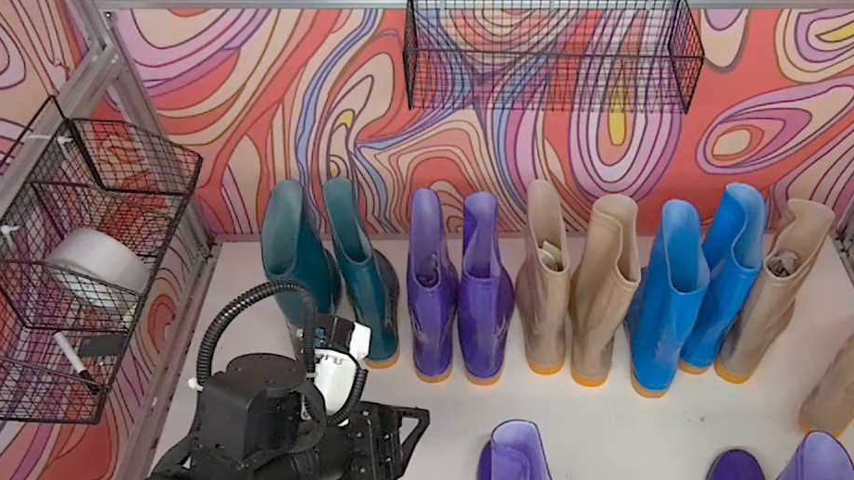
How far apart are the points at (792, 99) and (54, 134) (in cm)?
101.9
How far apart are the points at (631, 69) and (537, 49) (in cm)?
15.0
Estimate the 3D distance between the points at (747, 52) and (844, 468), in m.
0.636
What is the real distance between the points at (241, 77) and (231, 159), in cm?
16.3
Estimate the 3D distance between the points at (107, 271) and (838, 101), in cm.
105.2
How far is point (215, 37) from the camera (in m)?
0.972
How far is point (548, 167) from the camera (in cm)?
116.6
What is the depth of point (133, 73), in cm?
98.8
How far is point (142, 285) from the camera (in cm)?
72.6
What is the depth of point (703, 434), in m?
0.990
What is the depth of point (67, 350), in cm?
75.1
